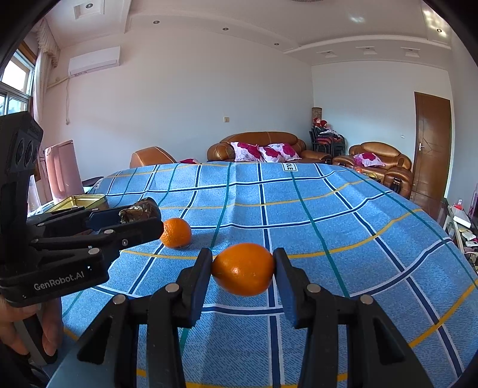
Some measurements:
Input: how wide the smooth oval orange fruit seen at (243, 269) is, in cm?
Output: 3.7cm
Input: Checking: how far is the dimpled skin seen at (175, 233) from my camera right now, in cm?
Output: 22.8cm
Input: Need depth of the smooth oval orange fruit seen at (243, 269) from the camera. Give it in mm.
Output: 100mm
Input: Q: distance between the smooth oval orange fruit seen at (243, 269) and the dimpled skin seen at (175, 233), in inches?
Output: 6.1in
